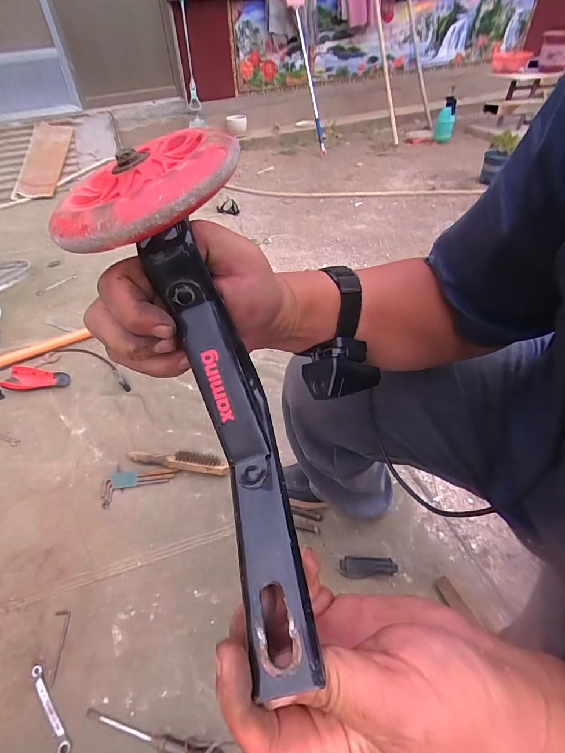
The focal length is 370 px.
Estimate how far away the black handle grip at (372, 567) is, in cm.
70.1
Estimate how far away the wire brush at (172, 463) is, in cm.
90.0
